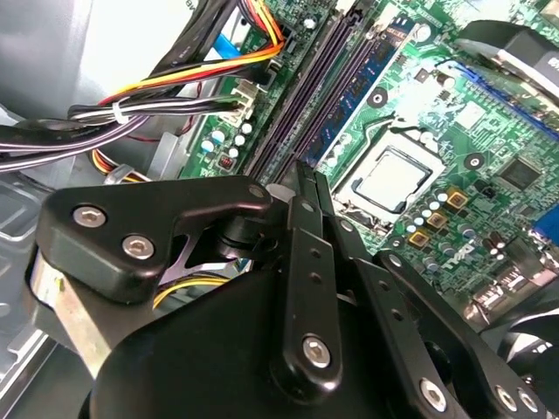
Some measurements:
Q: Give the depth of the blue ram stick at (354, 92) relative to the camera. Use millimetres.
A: 191mm
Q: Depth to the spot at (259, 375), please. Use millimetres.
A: 64mm
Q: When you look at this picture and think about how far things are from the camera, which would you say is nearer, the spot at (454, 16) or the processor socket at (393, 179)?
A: The spot at (454, 16)
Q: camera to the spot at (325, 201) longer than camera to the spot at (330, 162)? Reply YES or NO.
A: NO
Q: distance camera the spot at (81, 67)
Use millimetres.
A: 219mm
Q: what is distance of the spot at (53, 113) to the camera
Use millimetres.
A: 236mm
